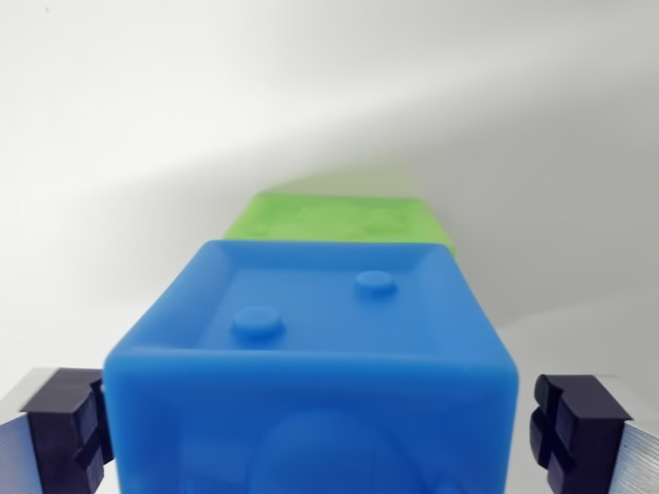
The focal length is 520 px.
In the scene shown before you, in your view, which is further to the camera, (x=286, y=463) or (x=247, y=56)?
(x=247, y=56)

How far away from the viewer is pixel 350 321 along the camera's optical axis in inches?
3.15

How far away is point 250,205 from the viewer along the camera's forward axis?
154 mm

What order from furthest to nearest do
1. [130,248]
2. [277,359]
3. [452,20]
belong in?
[130,248], [452,20], [277,359]

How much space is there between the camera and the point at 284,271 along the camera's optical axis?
0.100 meters

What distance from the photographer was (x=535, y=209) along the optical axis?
0.544 ft

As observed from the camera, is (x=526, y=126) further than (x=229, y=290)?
Yes

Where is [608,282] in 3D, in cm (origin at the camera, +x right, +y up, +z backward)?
(8.9, -1.1, -17.3)

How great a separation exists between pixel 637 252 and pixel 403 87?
0.093 metres

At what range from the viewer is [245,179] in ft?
0.538

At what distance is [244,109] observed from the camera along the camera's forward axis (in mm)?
158

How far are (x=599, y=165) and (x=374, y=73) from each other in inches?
2.95

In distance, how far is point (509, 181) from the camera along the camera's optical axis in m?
0.163

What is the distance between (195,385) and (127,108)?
0.118 metres

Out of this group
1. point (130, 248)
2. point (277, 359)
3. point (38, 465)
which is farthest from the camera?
point (130, 248)

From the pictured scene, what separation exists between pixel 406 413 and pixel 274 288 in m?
0.033

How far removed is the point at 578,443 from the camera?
0.298 feet

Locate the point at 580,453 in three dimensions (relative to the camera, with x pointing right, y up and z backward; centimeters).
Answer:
(4.2, -3.6, -9.1)

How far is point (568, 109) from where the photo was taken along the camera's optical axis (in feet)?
0.515

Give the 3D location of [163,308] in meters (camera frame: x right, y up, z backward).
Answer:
(-0.026, -0.009, -0.079)

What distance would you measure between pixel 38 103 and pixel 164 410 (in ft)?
0.422

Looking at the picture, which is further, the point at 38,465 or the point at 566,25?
the point at 566,25

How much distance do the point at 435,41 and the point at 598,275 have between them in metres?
0.092
